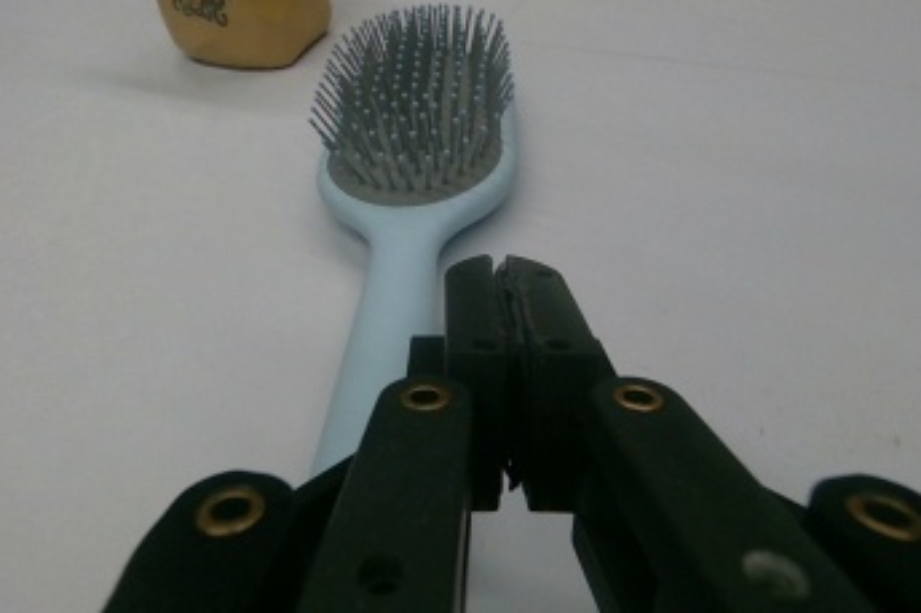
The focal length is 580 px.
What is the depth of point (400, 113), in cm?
19.5
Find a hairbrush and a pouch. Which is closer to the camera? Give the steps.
Hairbrush: pixel (413, 119), depth ~ 19.3 cm
Pouch: pixel (239, 17), depth ~ 27.1 cm
Depths: 19.3 < 27.1
Answer: hairbrush
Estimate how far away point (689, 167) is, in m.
0.216
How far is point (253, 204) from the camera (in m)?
0.223
